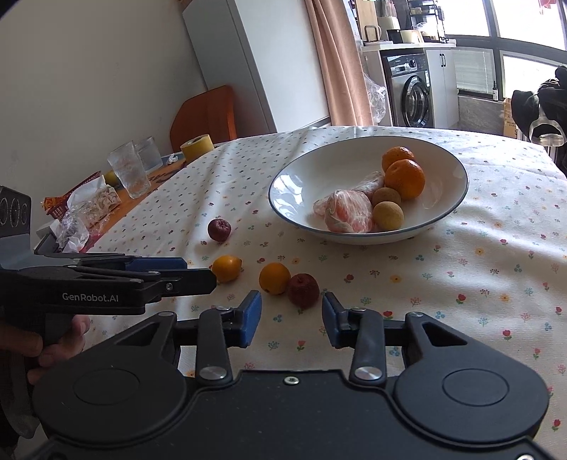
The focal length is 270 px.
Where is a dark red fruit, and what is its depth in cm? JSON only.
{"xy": [302, 286], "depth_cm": 19.1}
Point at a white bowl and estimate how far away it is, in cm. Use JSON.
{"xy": [329, 168], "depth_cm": 33.0}
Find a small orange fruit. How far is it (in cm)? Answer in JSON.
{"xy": [404, 176], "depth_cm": 23.8}
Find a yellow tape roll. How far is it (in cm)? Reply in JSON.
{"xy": [199, 146], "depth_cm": 59.4}
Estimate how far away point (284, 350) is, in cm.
17.0
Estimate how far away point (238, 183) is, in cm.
41.6
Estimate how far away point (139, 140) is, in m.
1.175
